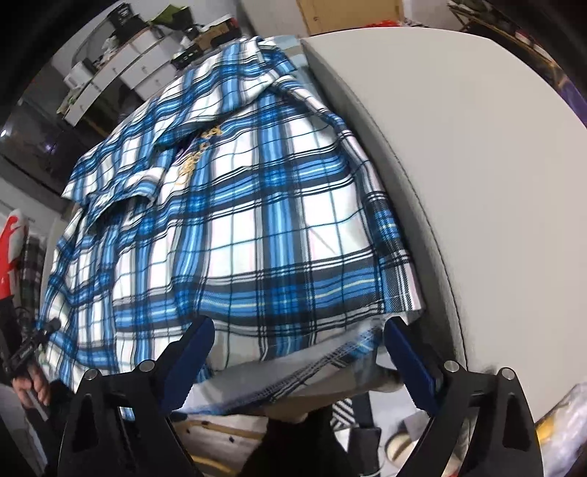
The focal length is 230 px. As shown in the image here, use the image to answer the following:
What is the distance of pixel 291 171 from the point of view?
198 mm

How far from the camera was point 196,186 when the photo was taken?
22.7 centimetres

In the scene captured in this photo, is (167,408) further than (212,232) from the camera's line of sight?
No

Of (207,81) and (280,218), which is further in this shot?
(207,81)

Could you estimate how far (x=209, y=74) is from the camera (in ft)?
0.815

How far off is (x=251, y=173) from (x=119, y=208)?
252 mm

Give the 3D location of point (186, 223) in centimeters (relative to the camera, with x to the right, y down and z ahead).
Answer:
(-12.2, -3.2, 21.0)

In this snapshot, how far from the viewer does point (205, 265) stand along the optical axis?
186 mm

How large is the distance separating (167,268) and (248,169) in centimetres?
12.8

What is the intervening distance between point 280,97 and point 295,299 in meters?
0.259

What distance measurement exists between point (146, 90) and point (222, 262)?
5.616ft

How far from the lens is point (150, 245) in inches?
8.53

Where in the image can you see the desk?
(458, 147)

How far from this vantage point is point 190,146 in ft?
0.855

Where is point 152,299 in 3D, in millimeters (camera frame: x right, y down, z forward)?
(-156, 46, 192)

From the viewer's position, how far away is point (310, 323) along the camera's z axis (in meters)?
0.149

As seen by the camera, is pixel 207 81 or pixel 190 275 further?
pixel 207 81

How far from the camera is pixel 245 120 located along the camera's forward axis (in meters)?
0.247
